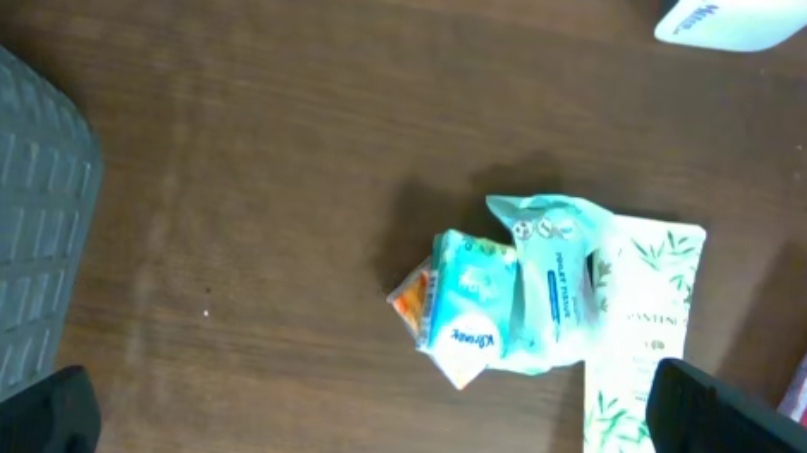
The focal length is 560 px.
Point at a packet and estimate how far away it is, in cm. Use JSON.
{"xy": [557, 223], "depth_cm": 35.4}
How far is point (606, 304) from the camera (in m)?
0.36
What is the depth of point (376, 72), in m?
0.40
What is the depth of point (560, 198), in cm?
37.1
